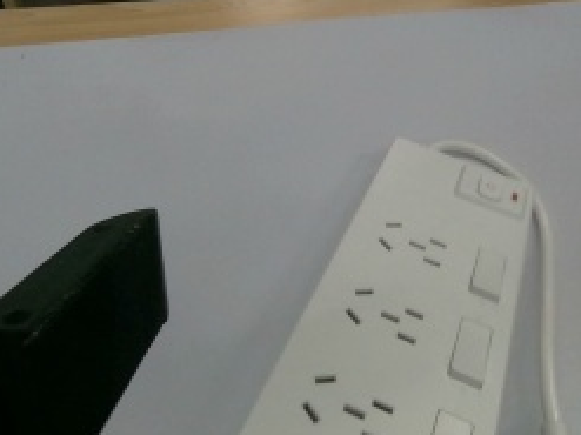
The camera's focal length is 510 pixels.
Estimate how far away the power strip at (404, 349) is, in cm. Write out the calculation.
Actual size ~ 8.3 cm
Opposite edges: (311, 301), (499, 399)
Size in pixels = sqrt((499 - 311)**2 + (399 - 301)**2) = 212 px
Depth = focal length * actual size / size in pixels = 510 * 8.3 / 212 = 20.0 cm
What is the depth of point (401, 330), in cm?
21.2
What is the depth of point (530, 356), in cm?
24.1
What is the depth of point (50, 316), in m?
0.065
